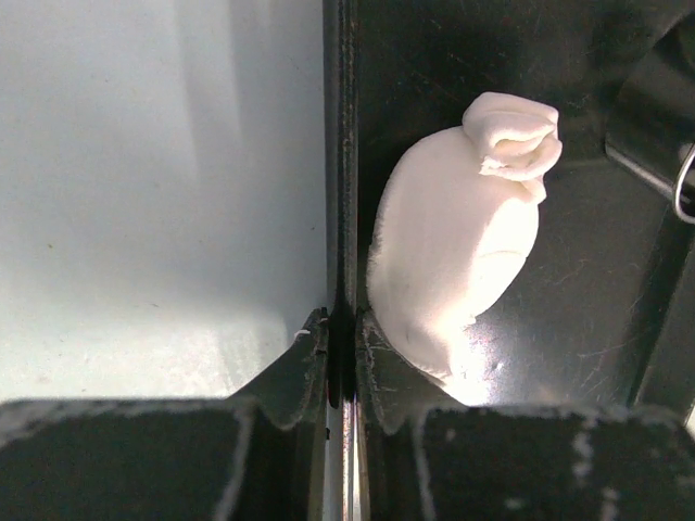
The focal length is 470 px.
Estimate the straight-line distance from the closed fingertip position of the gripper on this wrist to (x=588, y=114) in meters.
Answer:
0.12

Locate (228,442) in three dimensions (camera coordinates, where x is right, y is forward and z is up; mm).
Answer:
(-9, 35, -14)

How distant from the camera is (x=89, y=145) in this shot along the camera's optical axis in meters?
0.10

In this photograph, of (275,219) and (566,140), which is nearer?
(275,219)

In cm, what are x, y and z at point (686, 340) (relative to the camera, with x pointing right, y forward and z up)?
(21.3, 29.0, -5.0)

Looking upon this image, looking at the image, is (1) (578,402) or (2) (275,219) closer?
(2) (275,219)

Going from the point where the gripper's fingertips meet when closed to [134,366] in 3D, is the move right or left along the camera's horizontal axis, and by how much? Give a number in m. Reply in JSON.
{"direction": "left", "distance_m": 0.058}

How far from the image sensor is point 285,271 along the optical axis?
0.14m

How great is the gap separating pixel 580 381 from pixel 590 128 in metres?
0.14

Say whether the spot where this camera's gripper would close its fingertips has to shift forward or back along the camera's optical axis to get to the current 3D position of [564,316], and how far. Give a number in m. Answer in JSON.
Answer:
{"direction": "forward", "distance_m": 0.064}

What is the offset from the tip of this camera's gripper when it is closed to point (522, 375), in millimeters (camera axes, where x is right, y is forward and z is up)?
(83, 68, -34)

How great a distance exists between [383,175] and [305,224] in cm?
2.7

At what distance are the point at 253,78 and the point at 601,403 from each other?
0.859 feet

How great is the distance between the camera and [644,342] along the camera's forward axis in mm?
265

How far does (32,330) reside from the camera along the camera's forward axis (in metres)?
0.11

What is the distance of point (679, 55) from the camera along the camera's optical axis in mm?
152

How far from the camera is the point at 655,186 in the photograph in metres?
0.16

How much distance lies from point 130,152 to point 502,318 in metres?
0.15

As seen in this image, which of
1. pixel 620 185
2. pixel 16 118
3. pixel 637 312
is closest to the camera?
pixel 16 118

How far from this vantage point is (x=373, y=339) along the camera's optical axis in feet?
0.38

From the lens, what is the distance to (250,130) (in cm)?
11.9

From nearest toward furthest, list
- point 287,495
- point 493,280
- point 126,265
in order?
point 287,495 → point 126,265 → point 493,280

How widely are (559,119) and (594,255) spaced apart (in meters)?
0.07

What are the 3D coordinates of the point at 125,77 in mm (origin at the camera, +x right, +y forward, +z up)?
(-49, 102, 40)

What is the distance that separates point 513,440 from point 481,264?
0.10 metres

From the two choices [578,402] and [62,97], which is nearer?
[62,97]

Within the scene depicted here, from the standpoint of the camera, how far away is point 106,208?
0.362ft
